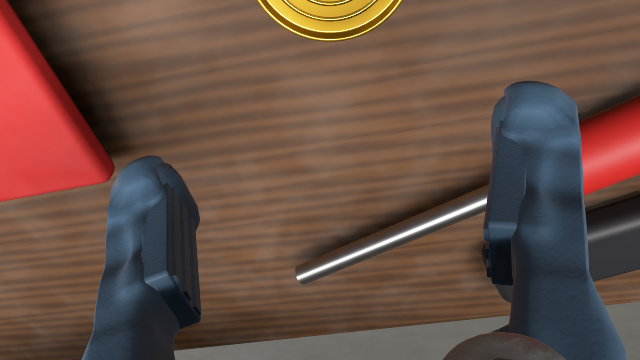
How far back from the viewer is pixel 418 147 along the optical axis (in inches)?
13.75

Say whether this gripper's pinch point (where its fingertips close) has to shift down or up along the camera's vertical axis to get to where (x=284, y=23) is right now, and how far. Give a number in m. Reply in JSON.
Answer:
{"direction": "up", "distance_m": 0.054}

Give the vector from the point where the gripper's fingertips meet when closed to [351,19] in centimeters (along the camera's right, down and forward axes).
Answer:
(0.9, -5.6, 7.2)

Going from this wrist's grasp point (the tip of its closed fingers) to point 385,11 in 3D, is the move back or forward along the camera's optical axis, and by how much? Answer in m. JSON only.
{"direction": "forward", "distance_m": 0.069}

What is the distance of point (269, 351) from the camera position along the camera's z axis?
6.996 ft

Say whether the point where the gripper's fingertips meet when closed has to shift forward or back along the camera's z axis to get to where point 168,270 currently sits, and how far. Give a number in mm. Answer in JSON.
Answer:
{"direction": "back", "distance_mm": 28}

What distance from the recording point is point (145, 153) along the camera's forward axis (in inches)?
14.36

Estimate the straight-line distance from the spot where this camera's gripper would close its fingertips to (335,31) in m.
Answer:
0.092

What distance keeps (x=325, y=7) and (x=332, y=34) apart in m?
0.011

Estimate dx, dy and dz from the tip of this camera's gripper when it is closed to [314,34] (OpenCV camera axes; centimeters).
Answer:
(-0.5, -5.1, 7.5)

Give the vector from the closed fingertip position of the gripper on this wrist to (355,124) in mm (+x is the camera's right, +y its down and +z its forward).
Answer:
(21, -31, 217)

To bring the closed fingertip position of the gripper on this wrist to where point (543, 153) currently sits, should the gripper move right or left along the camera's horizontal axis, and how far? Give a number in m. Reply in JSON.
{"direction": "right", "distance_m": 0.038}

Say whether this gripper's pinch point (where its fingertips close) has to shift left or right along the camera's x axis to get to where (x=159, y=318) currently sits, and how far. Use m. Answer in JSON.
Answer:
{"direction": "left", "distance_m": 0.033}

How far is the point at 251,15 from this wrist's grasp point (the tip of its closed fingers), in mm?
199

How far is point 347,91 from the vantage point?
32.4 cm

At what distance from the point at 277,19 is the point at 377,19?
3.8 centimetres

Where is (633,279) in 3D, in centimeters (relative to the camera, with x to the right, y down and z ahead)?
(26.2, 8.3, 42.4)

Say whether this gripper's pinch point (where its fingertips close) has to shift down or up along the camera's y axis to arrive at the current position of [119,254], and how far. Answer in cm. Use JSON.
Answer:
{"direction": "down", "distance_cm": 2.1}

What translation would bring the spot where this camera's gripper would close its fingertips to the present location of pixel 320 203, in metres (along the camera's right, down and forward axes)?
(-0.003, 0.024, 0.264)

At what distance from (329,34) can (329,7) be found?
0.034 ft
